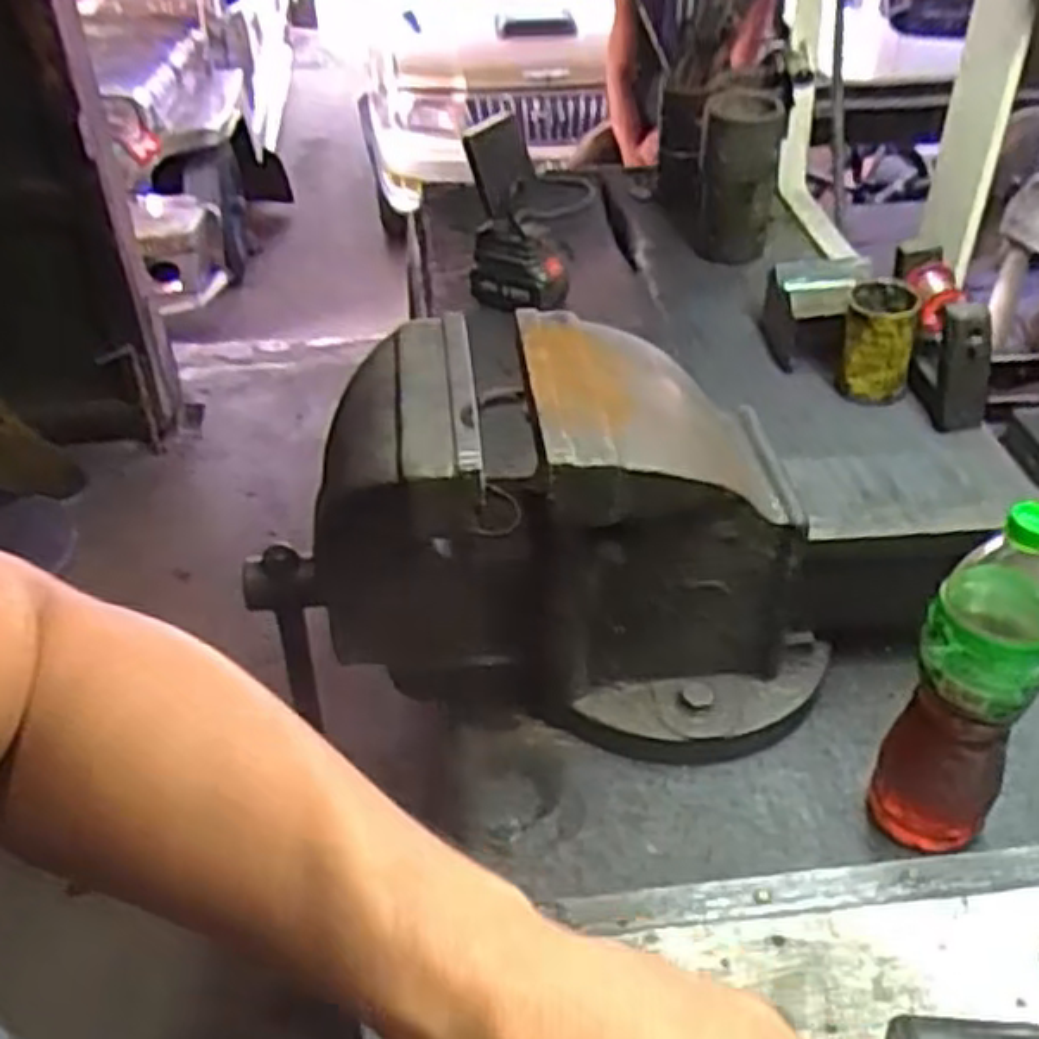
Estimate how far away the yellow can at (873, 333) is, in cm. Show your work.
Endpoints: (888, 278), (866, 403)
Actual span ≈ 13.5 cm
Span in the image = sqrt((888 - 866)^2 + (403 - 278)^2) = 127 px
Focal length ≈ 1100 px
Distance = focal length * actual span / span in the image = 1100 * 13.5 / 127 = 116.9 cm
